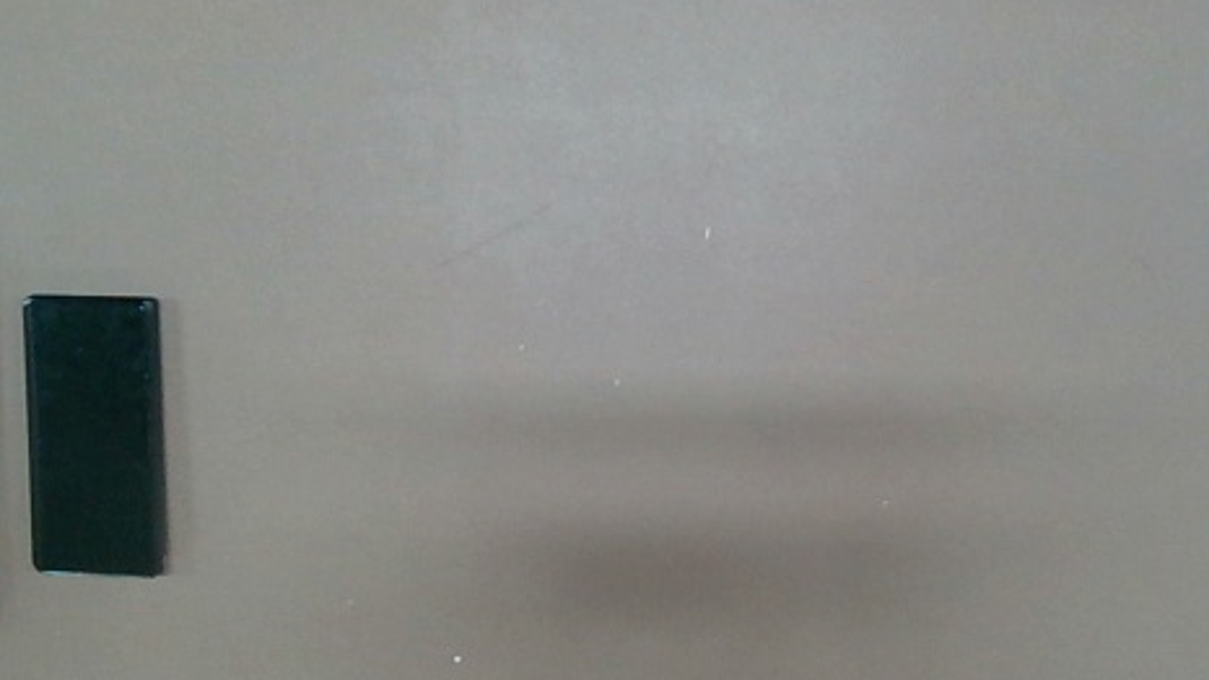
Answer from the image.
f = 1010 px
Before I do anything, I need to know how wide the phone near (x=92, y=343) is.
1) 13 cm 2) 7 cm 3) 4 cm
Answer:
2) 7 cm
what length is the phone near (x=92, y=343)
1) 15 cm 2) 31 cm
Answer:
1) 15 cm
